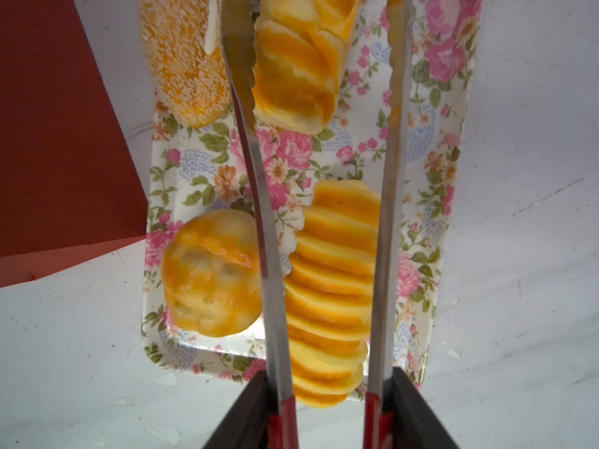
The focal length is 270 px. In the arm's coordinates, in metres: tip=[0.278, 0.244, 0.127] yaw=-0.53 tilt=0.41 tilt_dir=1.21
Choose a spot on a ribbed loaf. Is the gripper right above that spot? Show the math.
Ribbed loaf: pixel (333, 286)
Going straight down, the gripper lands at: (335, 312)
Offset right in the image ≈ -0.002 m
Offset up in the image ≈ 0.015 m
Image right, in the arm's axes = (cos(yaw), sin(yaw)) = (cos(-0.53), sin(-0.53)) = (0.863, -0.506)
Image up, in the arm's axes = (-sin(yaw), cos(yaw)) = (0.506, 0.863)
Move = offset right · image right + offset up · image up = -0.002 · (0.863, -0.506) + 0.015 · (0.506, 0.863) = (0.006, 0.014) m
New position = tip + move = (0.278, 0.244) + (0.006, 0.014) = (0.284, 0.258) m
Length of the move = √(0.006² + 0.014²) = 0.015 m
Lined up (within 0.02 m)? 0.015 < 0.02, so yes
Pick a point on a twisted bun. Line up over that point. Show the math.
Twisted bun: pixel (301, 70)
Going straight down, the gripper lands at: (335, 312)
Offset right in the image ≈ -0.021 m
Offset up in the image ≈ 0.133 m
Image right, in the arm's axes = (cos(yaw), sin(yaw)) = (cos(-0.53), sin(-0.53)) = (0.863, -0.506)
Image up, in the arm's axes = (-sin(yaw), cos(yaw)) = (0.506, 0.863)
Move = offset right · image right + offset up · image up = -0.021 · (0.863, -0.506) + 0.133 · (0.506, 0.863) = (0.049, 0.125) m
New position = tip + move = (0.278, 0.244) + (0.049, 0.125) = (0.327, 0.369) m
Length of the move = √(0.049² + 0.125²) = 0.134 m
Lined up already (within 0.02 m)? 0.134 ≥ 0.02, so no
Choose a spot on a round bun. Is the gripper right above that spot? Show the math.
Round bun: pixel (210, 274)
Going straight down, the gripper lands at: (335, 312)
Offset right in the image ≈ -0.077 m
Offset up in the image ≈ 0.022 m
Image right, in the arm's axes = (cos(yaw), sin(yaw)) = (cos(-0.53), sin(-0.53)) = (0.863, -0.506)
Image up, in the arm's axes = (-sin(yaw), cos(yaw)) = (0.506, 0.863)
Move = offset right · image right + offset up · image up = -0.077 · (0.863, -0.506) + 0.022 · (0.506, 0.863) = (-0.055, 0.058) m
New position = tip + move = (0.278, 0.244) + (-0.055, 0.058) = (0.223, 0.302) m
Length of the move = √((-0.055)² + 0.058²) = 0.080 m
Lined up (within 0.02 m)? 0.080 ≥ 0.02, so no
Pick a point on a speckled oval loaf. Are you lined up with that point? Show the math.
Speckled oval loaf: pixel (182, 61)
Going straight down, the gripper lands at: (335, 312)
Offset right in the image ≈ -0.090 m
Offset up in the image ≈ 0.138 m
Image right, in the arm's axes = (cos(yaw), sin(yaw)) = (cos(-0.53), sin(-0.53)) = (0.863, -0.506)
Image up, in the arm's axes = (-sin(yaw), cos(yaw)) = (0.506, 0.863)
Move = offset right · image right + offset up · image up = -0.090 · (0.863, -0.506) + 0.138 · (0.506, 0.863) = (-0.008, 0.165) m
New position = tip + move = (0.278, 0.244) + (-0.008, 0.165) = (0.270, 0.409) m
Length of the move = √((-0.008)² + 0.165²) = 0.165 m
Lined up (within 0.02 m)? 0.165 ≥ 0.02, so no
